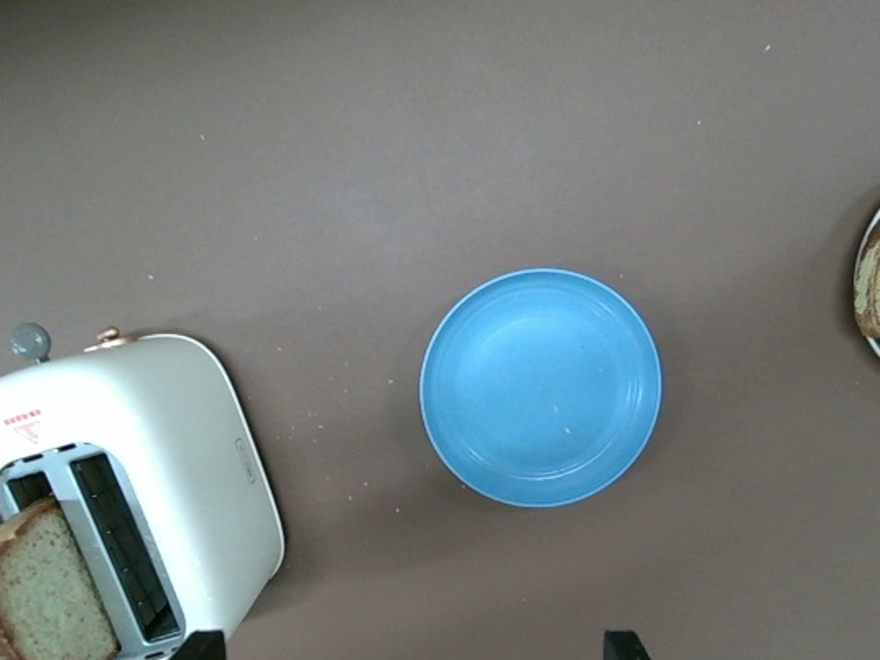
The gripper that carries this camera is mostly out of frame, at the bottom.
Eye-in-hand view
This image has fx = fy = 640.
Robot self-check: advance 40 centimetres in gripper direction; still short of the toaster?
no
what depth is the blue plate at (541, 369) at
53.9 centimetres
Which way should I jog the tool to line it up with the bread slice at (37, 624), left or right?
left
Estimate the distance from the camera to the bread slice at (37, 624).
35.8 centimetres
In the end effector's frame, where vertically is the toaster compared with the gripper's line of pointing?
2.6 centimetres up
how do i move the hand so it points straight at the blue plate, left/right and up/down
8.1 centimetres right and 5.6 centimetres up
can u tell if the toaster is left or right of gripper
left
